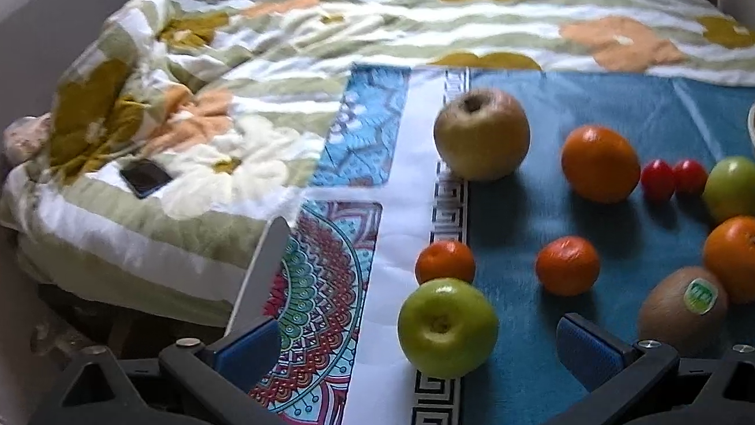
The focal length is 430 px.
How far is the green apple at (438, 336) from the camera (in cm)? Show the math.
Real span ≈ 5.1 cm
Edge pixels: (411, 363), (483, 295)
Apparent span = √((483 - 411)² + (363 - 295)²) = 99 px
Depth = focal length · real span / apparent span = 430 · 5.1 / 99 = 22.2 cm
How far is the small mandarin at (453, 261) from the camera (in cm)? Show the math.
Real span ≈ 3.6 cm
Edge pixels: (416, 263), (474, 261)
Apparent span = √((474 - 416)² + (263 - 261)²) = 58 px
Depth = focal length · real span / apparent span = 430 · 3.6 / 58 = 26.7 cm
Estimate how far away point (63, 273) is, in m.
0.669
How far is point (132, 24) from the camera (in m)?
0.763
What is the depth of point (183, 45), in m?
0.970
